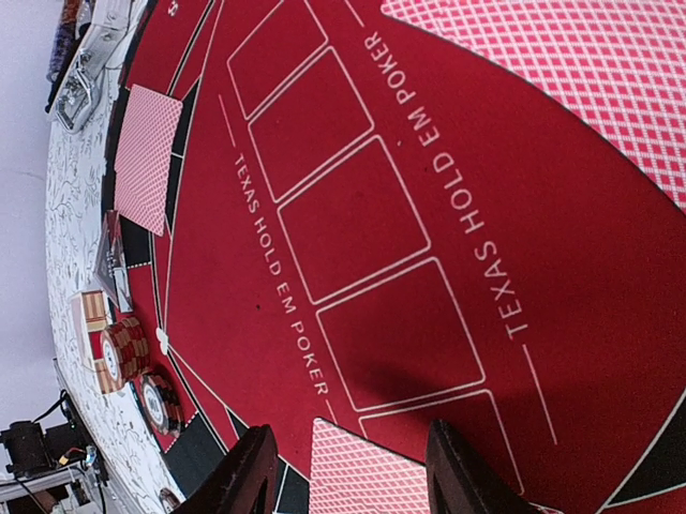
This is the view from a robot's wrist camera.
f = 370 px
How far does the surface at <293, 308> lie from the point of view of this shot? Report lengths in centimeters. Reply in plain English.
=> The camera is 12.2 centimetres from the surface at <293, 308>.
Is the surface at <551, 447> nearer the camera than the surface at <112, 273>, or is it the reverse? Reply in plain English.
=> The surface at <551, 447> is nearer.
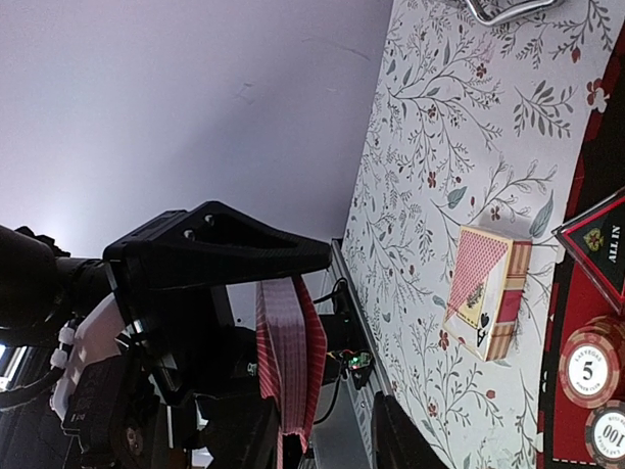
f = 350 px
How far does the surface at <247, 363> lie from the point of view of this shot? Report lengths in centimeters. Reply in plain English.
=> The camera is 19.4 centimetres from the surface at <247, 363>.
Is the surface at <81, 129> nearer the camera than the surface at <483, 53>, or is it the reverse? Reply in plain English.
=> The surface at <483, 53> is nearer.
